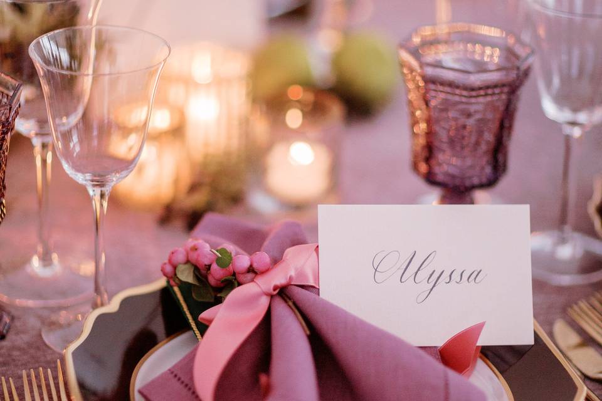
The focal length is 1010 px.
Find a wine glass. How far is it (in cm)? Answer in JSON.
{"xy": [92, 120], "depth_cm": 54.7}
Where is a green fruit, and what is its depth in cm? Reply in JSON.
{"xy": [365, 71], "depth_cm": 87.4}
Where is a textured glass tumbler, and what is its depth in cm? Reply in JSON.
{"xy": [463, 103], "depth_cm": 60.7}
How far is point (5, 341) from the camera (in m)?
0.574
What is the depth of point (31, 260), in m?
0.657
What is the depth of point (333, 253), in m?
0.509
